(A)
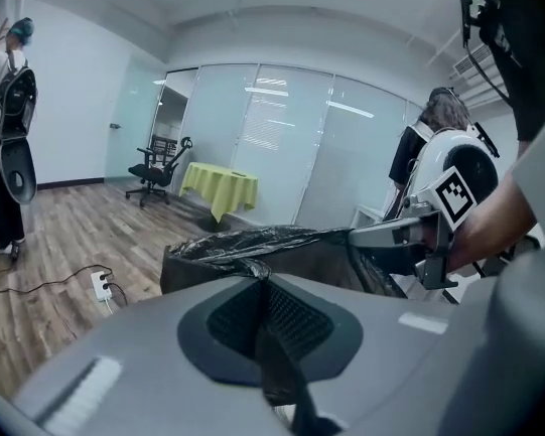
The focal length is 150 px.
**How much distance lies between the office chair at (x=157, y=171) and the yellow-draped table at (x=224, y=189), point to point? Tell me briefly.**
Approximately 1.28 m.

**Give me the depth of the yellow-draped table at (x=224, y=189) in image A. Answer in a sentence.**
The camera is 1.38 m from the yellow-draped table at (x=224, y=189) in image A.

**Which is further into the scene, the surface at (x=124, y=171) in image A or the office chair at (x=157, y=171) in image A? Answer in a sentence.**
I think the surface at (x=124, y=171) in image A.

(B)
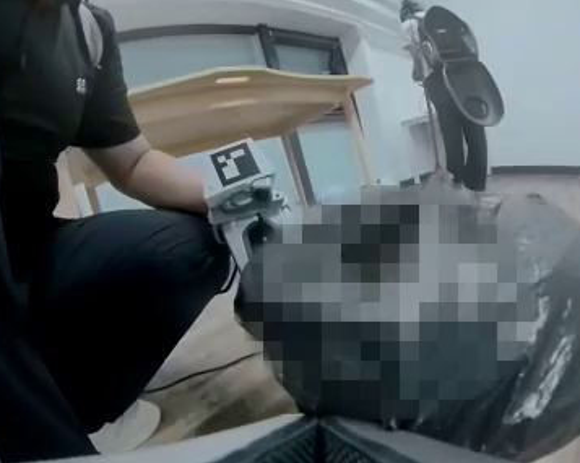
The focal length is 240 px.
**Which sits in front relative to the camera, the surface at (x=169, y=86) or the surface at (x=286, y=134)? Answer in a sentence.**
The surface at (x=169, y=86) is nearer the lens.

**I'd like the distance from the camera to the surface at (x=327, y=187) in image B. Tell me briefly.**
2.47 m from the camera.

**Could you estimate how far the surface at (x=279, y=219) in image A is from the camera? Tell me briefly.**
Maybe 2.22 m.

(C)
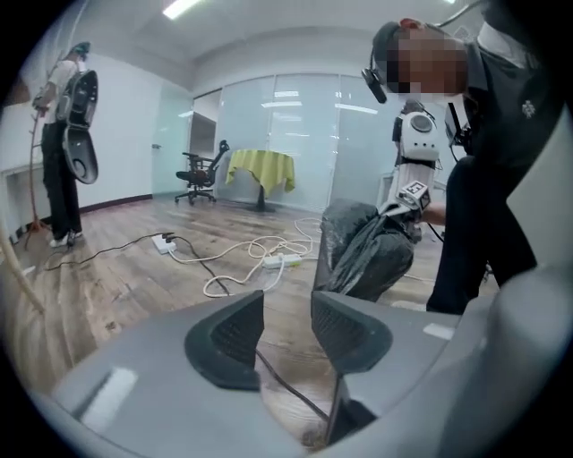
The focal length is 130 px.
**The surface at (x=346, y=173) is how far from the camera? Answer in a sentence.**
It's about 1.93 m away.

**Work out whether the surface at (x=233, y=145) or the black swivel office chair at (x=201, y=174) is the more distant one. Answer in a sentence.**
I think the surface at (x=233, y=145).

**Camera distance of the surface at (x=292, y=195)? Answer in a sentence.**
It's 2.25 m away.

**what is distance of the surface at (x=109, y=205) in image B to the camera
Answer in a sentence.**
That's 1.50 m.

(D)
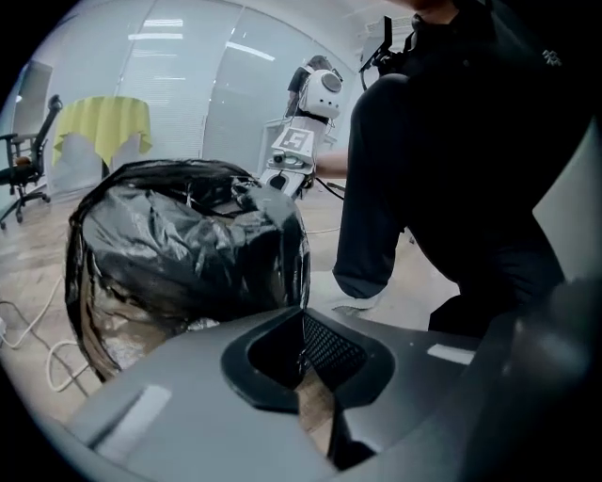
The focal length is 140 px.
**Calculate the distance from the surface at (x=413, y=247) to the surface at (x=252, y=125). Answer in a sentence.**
The distance is about 2.26 m.

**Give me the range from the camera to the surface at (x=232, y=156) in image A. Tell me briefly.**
Somewhere near 2.11 m.

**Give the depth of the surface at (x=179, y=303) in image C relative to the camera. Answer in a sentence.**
The camera is 0.33 m from the surface at (x=179, y=303) in image C.

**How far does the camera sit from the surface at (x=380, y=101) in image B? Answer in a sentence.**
That's 2.50 m.

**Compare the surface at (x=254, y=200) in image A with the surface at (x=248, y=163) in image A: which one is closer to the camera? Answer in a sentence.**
That would be the surface at (x=254, y=200) in image A.

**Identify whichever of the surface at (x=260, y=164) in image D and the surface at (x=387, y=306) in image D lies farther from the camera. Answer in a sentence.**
The surface at (x=260, y=164) in image D is the more distant one.

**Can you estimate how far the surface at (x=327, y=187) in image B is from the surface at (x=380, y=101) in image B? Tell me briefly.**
Just about 1.15 m.

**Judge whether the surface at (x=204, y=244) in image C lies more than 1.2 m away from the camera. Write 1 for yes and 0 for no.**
0

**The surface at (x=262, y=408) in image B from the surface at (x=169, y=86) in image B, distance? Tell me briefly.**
roughly 0.91 m

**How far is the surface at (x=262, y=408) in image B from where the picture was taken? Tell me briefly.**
0.35 m, roughly.

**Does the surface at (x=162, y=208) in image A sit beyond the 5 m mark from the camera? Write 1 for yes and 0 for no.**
0

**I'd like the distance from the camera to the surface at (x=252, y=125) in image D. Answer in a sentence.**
The camera is 1.51 m from the surface at (x=252, y=125) in image D.

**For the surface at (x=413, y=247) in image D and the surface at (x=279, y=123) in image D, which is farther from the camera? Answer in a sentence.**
I'd go with the surface at (x=279, y=123) in image D.

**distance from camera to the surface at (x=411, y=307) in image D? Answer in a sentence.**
The camera is 0.43 m from the surface at (x=411, y=307) in image D.

